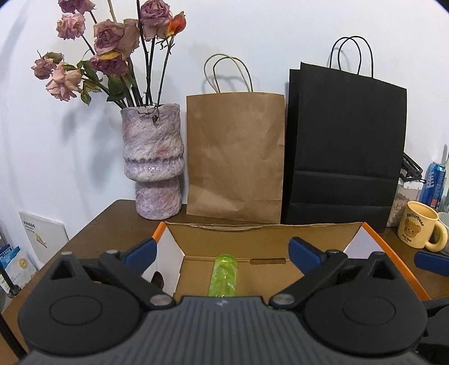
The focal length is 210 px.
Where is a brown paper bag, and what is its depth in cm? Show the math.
Position in the image: (234, 131)
Opposite edges: (187, 138), (284, 139)
Apparent size = sqrt((284 - 187)^2 + (139 - 138)^2) = 97 px
Actual size: about 20.6 cm
Distance = focal length * actual size / apparent size = 210 * 20.6 / 97 = 44.6 cm
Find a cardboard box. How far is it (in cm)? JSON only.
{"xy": [265, 270], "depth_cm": 30.4}
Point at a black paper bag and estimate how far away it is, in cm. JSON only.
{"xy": [345, 131], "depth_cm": 33.2}
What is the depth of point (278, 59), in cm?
39.5
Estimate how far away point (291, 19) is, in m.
0.350
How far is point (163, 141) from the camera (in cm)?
38.2
